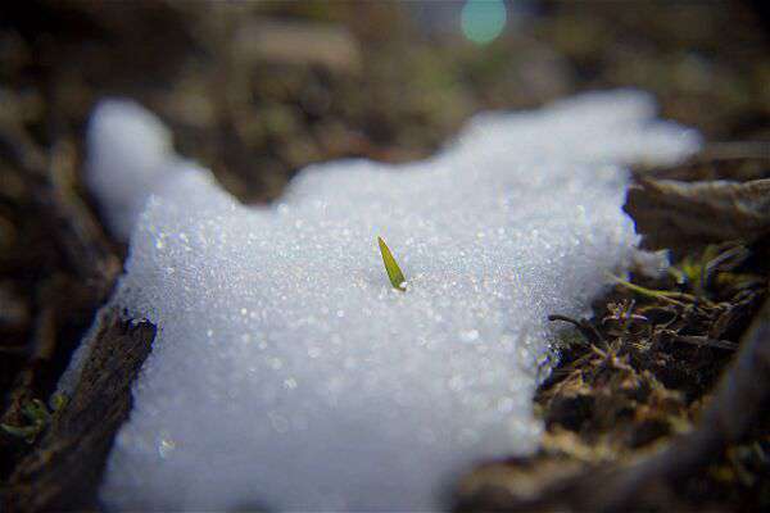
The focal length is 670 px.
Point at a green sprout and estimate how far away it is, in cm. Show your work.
Pixel: (392, 267)
Opposite edges: (379, 237), (402, 290)
Apparent size = √((402 - 379)² + (290 - 237)²) = 58 px
Actual size ≈ 1.3 cm
Distance from the camera = focal length × actual size / apparent size = 670 × 1.3 / 58 = 15.0 cm
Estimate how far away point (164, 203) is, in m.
0.18
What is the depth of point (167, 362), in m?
0.14
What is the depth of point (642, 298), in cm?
16.2
